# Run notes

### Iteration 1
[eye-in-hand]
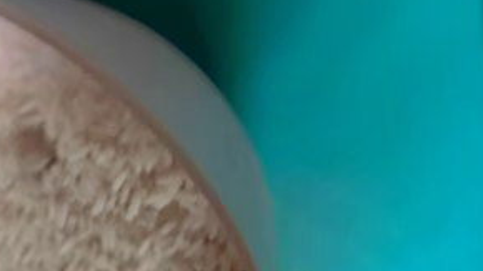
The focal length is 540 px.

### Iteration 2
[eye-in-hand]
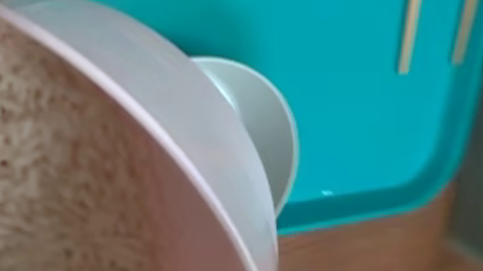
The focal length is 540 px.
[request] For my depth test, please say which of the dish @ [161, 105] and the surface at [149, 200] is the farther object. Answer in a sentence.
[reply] The surface at [149, 200] is further.
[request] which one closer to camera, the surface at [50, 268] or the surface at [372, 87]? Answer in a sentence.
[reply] The closer one is the surface at [50, 268].
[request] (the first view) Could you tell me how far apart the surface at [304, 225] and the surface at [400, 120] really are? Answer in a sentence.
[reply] I'd say 0.040 m.
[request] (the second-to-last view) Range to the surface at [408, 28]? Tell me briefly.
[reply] Estimated at 0.128 m.
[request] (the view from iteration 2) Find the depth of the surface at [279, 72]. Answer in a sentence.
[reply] The depth is 0.324 m.
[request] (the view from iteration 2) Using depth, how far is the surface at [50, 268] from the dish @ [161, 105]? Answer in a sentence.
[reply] I get 0.077 m.
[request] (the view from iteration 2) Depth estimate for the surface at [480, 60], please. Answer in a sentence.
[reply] That's 0.389 m.
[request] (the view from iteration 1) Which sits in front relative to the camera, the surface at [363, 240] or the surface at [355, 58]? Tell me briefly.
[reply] The surface at [355, 58], it seems.
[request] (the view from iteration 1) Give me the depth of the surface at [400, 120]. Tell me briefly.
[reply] About 0.138 m.
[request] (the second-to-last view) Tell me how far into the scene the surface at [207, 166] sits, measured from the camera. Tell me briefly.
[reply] 0.126 m from the camera.
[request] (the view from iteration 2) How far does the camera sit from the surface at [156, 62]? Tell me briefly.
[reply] Roughly 0.096 m from the viewpoint.
